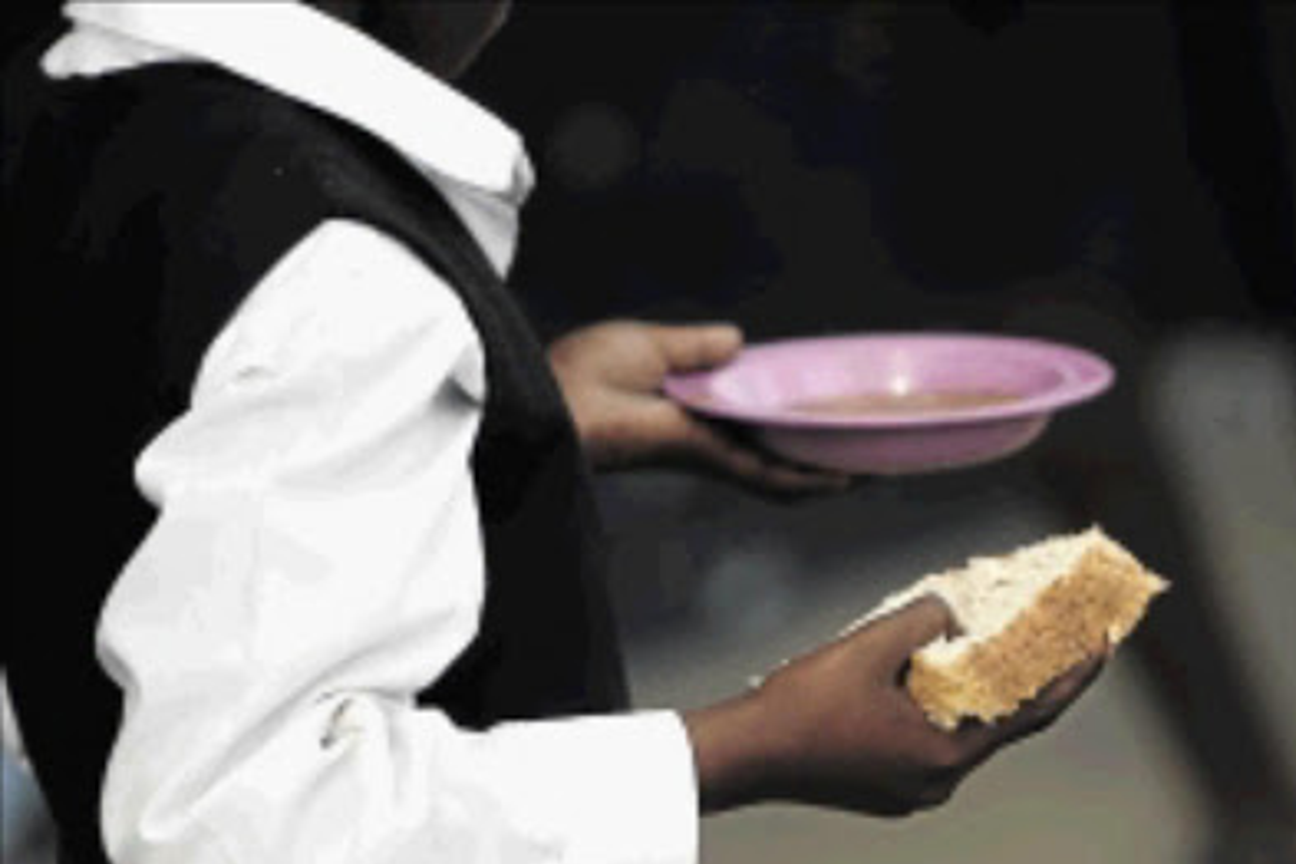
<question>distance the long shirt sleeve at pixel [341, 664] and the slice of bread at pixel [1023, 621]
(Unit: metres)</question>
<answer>0.26</answer>
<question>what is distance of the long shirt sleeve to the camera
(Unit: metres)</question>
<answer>1.30</answer>
